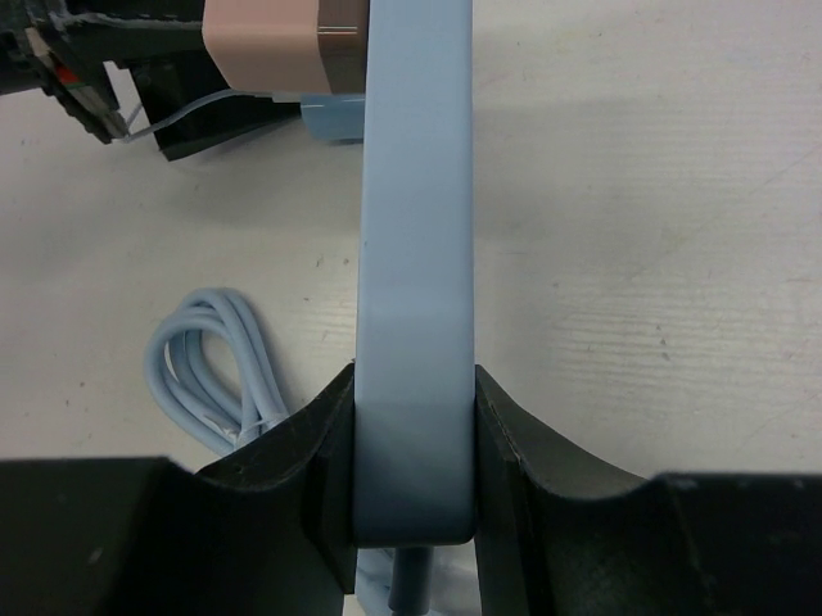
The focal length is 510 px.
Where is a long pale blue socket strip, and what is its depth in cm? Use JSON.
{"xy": [415, 313], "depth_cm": 11.4}
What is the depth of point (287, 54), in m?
0.134
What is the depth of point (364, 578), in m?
0.183
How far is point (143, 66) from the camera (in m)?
0.243
